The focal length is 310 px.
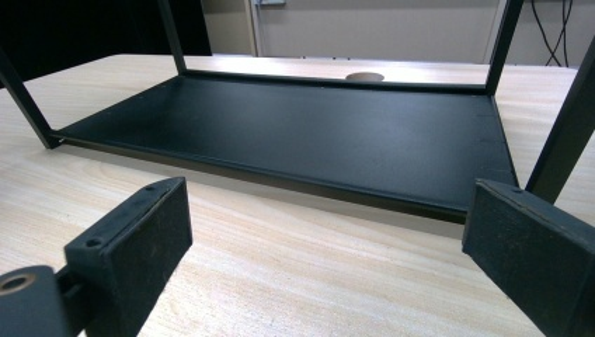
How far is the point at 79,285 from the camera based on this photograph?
0.200 feet

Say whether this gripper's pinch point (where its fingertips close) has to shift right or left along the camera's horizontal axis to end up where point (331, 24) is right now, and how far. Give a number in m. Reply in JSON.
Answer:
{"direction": "right", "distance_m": 0.159}

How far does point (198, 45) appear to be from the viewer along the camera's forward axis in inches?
54.17

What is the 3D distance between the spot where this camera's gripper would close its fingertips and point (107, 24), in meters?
1.624

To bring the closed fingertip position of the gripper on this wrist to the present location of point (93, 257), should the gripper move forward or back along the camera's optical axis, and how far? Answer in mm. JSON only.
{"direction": "back", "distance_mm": 52}

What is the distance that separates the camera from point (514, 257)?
0.261ft

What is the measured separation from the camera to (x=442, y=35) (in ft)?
4.265

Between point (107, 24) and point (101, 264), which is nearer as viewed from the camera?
point (101, 264)

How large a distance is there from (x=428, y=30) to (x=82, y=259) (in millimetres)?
1526

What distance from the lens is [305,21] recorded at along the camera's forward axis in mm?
1503

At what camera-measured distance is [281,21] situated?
154.7 centimetres

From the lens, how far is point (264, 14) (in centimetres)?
156.0

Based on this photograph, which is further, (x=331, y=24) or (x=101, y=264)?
(x=331, y=24)

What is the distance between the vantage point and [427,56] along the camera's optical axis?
4.497 feet

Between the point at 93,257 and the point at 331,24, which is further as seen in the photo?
the point at 331,24

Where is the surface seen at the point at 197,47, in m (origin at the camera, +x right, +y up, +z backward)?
(-0.452, 0.558, -1.378)

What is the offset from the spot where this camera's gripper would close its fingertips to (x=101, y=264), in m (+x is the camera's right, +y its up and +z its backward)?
(-0.048, -0.011, 0.052)

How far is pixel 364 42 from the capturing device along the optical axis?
144.6cm

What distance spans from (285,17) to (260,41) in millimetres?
176

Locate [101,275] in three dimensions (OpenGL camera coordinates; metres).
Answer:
(-0.039, -0.021, -0.061)

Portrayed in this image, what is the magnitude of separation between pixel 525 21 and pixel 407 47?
1.428 ft

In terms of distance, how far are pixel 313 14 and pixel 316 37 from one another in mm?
103

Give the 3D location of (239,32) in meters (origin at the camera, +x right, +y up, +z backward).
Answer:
(-0.308, 0.734, -1.628)

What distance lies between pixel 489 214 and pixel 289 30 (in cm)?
164.1

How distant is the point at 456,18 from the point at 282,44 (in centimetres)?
82.1
